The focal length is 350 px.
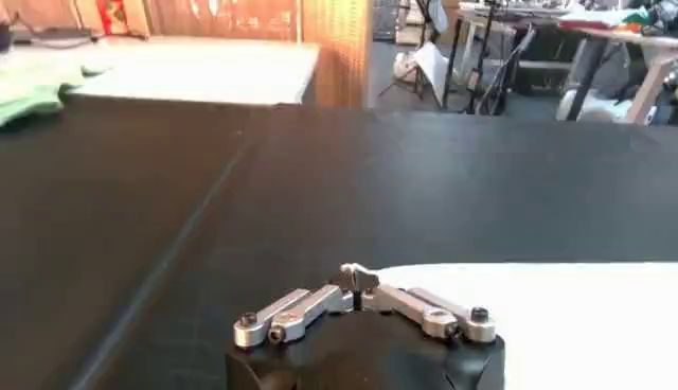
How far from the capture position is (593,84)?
283.2 centimetres

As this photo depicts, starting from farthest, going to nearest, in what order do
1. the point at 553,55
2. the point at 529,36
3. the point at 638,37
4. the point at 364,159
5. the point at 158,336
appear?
the point at 553,55 > the point at 529,36 > the point at 638,37 > the point at 364,159 > the point at 158,336

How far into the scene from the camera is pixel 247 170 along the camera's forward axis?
14.40 inches

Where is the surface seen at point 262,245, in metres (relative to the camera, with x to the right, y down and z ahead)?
(-0.057, 0.038, 0.268)

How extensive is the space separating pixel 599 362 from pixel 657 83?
1832mm

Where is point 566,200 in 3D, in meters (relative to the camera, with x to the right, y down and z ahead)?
(0.218, 0.005, 0.330)

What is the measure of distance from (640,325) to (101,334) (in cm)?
32.0

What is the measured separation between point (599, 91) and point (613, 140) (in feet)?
9.398

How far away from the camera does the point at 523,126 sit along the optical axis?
484 mm

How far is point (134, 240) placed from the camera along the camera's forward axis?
26.8 centimetres

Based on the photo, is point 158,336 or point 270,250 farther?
point 270,250

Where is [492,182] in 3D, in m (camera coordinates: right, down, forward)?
(0.159, -0.013, 0.356)

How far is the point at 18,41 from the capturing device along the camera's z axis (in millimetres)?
890

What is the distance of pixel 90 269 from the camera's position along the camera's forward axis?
0.240 m

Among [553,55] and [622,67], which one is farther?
[553,55]

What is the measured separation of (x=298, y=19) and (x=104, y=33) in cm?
56.9

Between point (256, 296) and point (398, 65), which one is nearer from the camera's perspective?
point (256, 296)

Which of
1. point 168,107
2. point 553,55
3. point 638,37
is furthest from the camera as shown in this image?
point 553,55

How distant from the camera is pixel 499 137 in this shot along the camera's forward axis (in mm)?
451

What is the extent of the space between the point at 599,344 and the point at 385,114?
0.377 m

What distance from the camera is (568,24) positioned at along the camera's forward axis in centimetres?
167.2

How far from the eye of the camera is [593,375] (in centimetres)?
18.5

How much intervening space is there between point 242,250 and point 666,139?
548 mm
